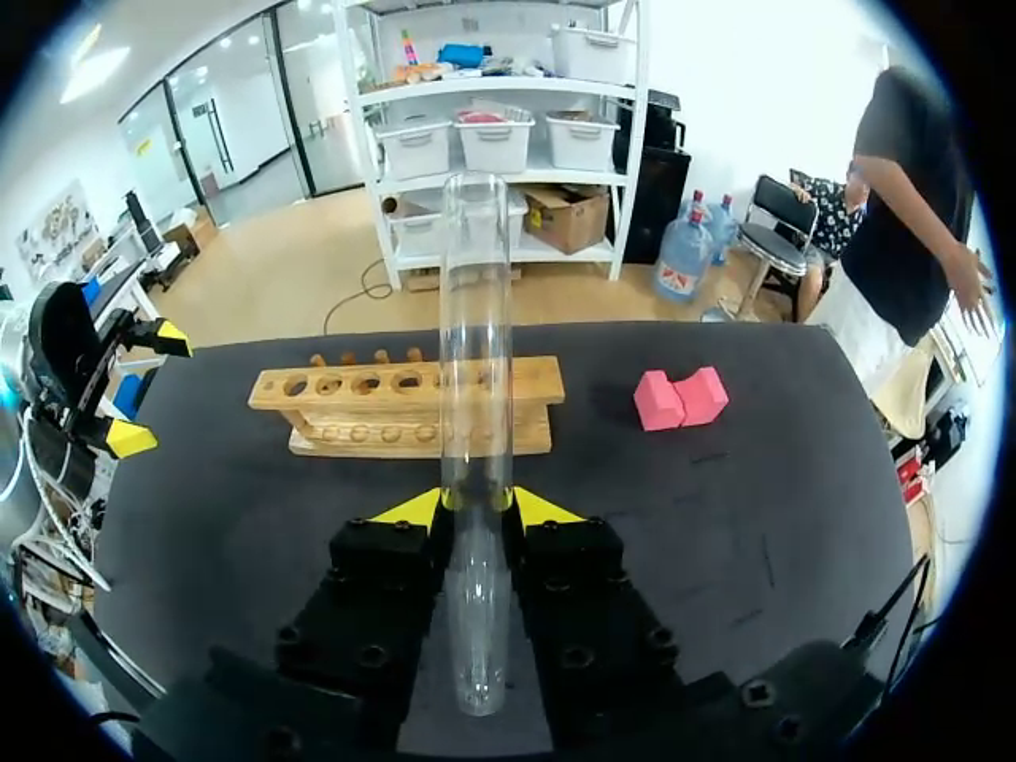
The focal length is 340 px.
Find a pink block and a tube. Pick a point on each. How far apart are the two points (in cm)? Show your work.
Pink block: at (661, 408), depth: about 25.6 cm
Tube: at (473, 262), depth: about 9.9 cm
Difference across the image: about 16.5 cm
Depth difference = 25.6 - 9.9 = 15.7 cm
Total distance = sqrt(difference across the image^2 + depth difference^2) = sqrt(16.5^2 + 15.7^2) = 22.8 cm
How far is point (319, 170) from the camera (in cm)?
271.2
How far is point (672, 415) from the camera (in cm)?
26.4
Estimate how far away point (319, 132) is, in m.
2.40
